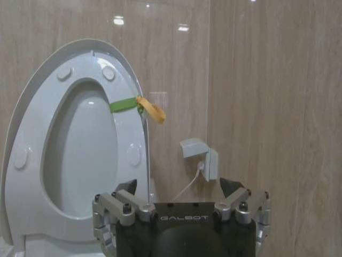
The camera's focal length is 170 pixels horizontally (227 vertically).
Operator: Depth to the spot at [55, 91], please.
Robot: about 50.4 centimetres
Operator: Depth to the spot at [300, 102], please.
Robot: about 34.1 centimetres
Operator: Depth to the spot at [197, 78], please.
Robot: about 82.3 centimetres
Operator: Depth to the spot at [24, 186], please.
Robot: about 42.5 centimetres
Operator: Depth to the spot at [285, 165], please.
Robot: about 37.6 centimetres
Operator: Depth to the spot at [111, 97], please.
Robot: about 51.0 centimetres
